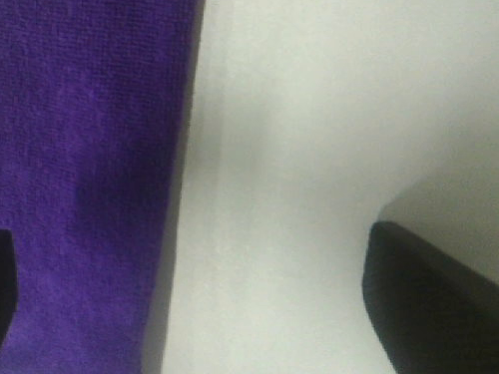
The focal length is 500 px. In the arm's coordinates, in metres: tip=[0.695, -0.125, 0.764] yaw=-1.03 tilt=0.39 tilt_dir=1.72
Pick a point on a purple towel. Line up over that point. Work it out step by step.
Purple towel: at (29, 31)
Where the gripper would land: (213, 230)
Offset right in the picture ≈ -0.051 m
Offset up in the picture ≈ 0.053 m
Picture right, in the arm's axes = (cos(yaw), sin(yaw)) = (cos(-1.03), sin(-1.03)) = (0.515, -0.857)
Picture up, in the arm's axes = (-sin(yaw), cos(yaw)) = (0.857, 0.515)
Move = offset right * picture right + offset up * picture up = -0.051 * (0.515, -0.857) + 0.053 * (0.857, 0.515) = (0.019, 0.071) m
Goal = tip + move = (0.695, -0.125) + (0.019, 0.071) = (0.714, -0.054) m
Length of the move = sqrt(0.019^2 + 0.071^2) = 0.073 m
Lined up before moving (within 0.02 m)? 0.073 >= 0.02, so no
